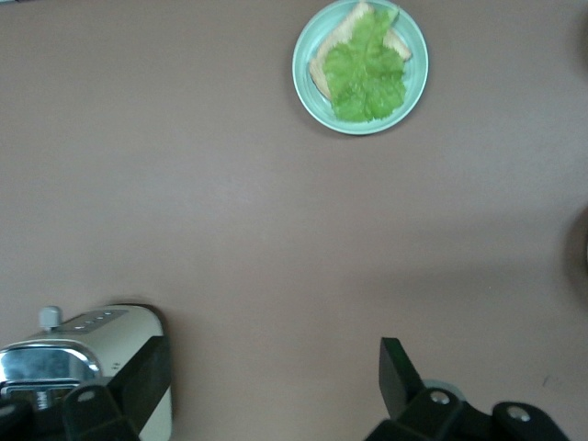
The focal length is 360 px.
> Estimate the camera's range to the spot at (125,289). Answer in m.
roughly 0.595 metres
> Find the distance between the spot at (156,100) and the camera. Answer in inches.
roughly 22.5 inches
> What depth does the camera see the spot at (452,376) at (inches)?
roughly 22.0 inches
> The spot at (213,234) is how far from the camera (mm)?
roughly 577 millimetres
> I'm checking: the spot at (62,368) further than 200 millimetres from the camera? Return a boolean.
true
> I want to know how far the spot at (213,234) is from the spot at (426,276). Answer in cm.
roughly 34.4 centimetres
